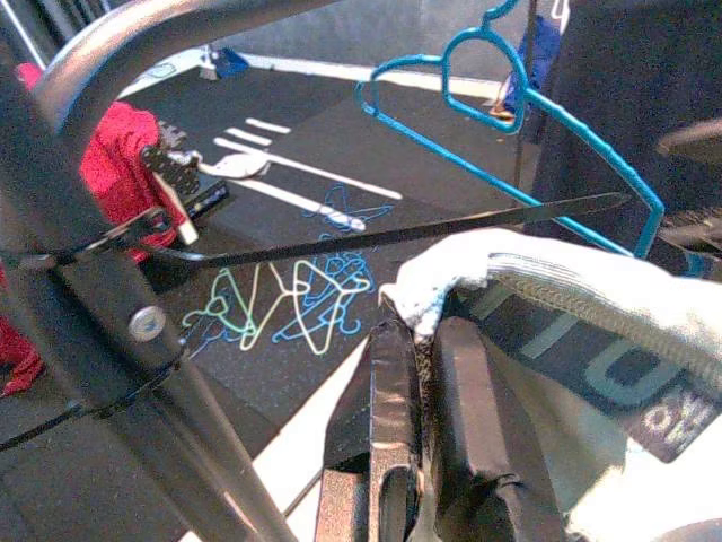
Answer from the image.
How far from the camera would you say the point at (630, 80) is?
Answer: Around 745mm.
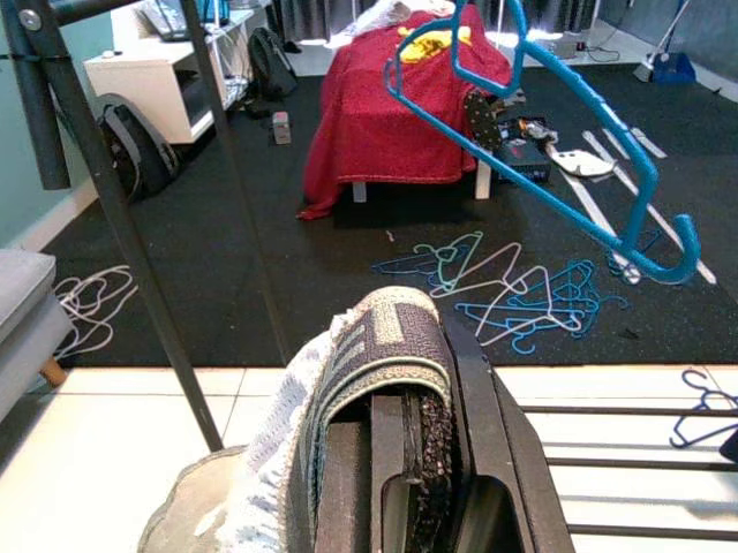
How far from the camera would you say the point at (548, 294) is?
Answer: Around 1254mm.
